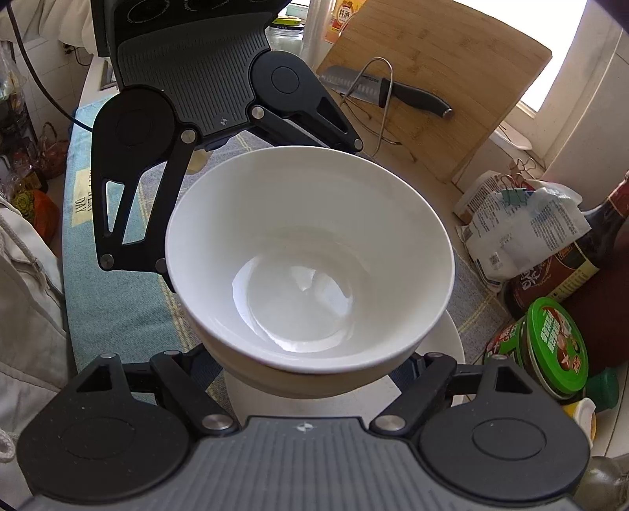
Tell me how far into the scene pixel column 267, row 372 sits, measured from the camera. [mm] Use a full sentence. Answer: Relative to the camera, pixel column 267, row 372 sits at a depth of 78 mm.
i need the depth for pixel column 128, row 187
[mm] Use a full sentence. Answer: From the look of it, pixel column 128, row 187 is 116 mm from the camera.
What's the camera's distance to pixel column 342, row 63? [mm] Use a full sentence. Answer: In this image, the depth of pixel column 342, row 63 is roughly 428 mm.
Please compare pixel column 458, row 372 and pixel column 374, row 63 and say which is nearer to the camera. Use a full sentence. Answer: Weighing pixel column 458, row 372 against pixel column 374, row 63 for camera distance, the nearer is pixel column 458, row 372.
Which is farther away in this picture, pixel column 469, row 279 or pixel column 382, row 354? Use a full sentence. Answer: Looking at pixel column 469, row 279 and pixel column 382, row 354, the one further back is pixel column 469, row 279.
